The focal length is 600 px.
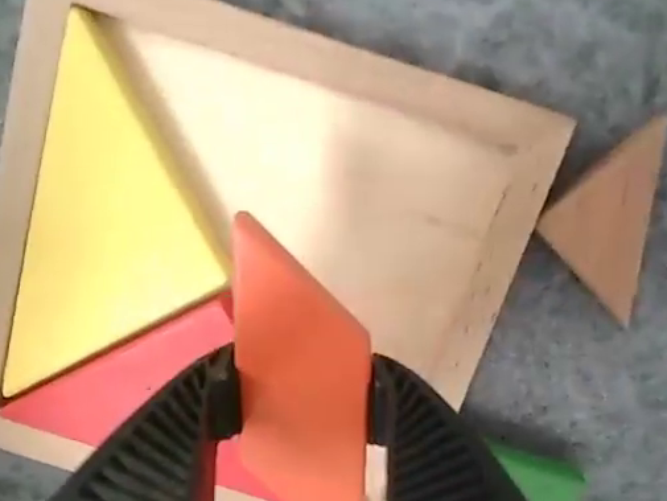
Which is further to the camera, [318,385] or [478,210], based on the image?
[478,210]

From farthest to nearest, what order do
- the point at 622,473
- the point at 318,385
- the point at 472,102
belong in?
the point at 622,473 > the point at 472,102 > the point at 318,385

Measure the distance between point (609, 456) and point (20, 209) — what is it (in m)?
0.16

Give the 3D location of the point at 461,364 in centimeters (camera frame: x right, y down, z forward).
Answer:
(3.1, 2.7, 14.4)

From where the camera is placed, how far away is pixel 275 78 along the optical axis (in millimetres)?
141

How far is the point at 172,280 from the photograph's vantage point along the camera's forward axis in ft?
0.48

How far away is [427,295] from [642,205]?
50 millimetres

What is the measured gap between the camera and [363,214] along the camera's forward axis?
0.14 metres

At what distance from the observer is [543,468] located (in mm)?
148

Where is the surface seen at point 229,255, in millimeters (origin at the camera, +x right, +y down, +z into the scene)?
(-26, 1, 148)

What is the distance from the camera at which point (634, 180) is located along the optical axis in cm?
13.2

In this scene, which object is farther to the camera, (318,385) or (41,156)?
(41,156)

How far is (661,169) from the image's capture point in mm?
141

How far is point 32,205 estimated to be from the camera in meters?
0.15

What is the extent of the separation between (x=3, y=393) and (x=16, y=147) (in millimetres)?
66

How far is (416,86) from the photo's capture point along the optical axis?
0.13 meters

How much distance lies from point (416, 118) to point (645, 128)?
4.9cm
